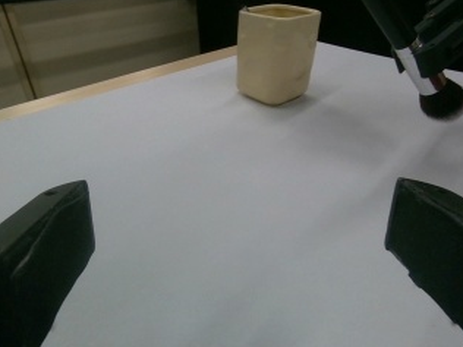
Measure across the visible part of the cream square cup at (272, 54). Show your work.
Physical size ≈ 9.6 cm
Opposite edges: (238, 54), (314, 54)
Size in pixels = 314 - 238 = 76 px
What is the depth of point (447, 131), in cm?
36.5
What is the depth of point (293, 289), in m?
0.204
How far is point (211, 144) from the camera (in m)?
0.344
